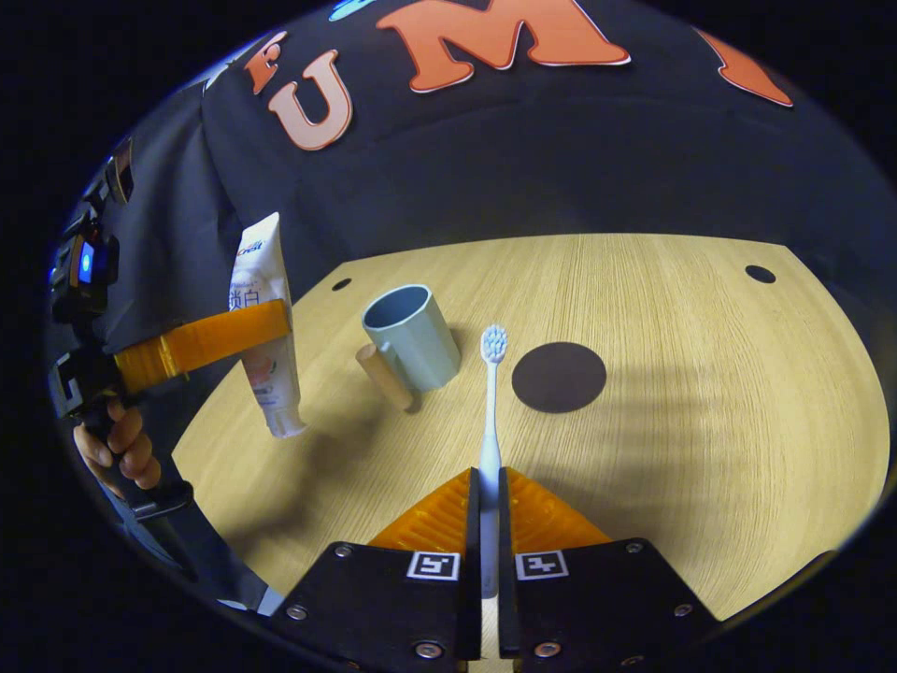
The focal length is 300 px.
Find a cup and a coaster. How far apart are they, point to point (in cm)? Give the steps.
Cup: pixel (411, 336), depth ≈ 25.3 cm
Coaster: pixel (559, 377), depth ≈ 27.1 cm
Gap across the image ≈ 13.8 cm
Depth gap = 27.1 - 25.3 = 1.8 cm
Total distance = √(gap across the image² + depth gap²) = √(13.8² + 1.8²) = 13.9 cm
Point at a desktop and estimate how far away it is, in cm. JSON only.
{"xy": [724, 393], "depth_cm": 20.1}
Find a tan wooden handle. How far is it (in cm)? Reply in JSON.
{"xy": [383, 376], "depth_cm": 22.6}
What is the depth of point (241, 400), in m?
0.387
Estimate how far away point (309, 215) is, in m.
0.579
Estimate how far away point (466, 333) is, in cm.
36.5
